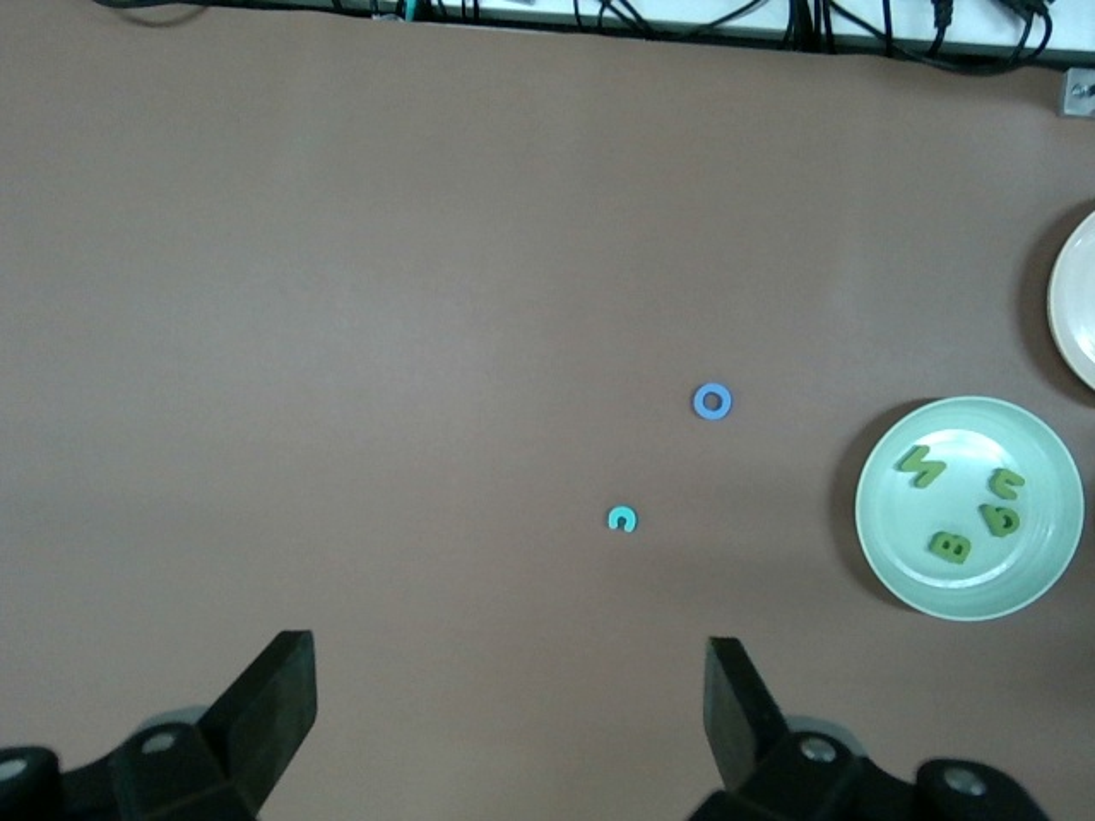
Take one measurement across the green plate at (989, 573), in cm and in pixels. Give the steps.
Actual size ≈ 19.6 cm
Edges: (970, 397), (970, 620)
Size in the image = 620 - 397 = 223 px
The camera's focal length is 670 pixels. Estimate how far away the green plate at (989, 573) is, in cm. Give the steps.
Depth = focal length × actual size / size in the image = 670 × 19.6 / 223 = 58.9 cm
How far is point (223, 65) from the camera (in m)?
0.61
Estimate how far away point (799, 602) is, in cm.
60.8
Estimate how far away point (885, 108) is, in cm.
59.9
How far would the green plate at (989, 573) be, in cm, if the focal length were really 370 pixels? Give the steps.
Depth = focal length × actual size / size in the image = 370 × 19.6 / 223 = 32.5 cm
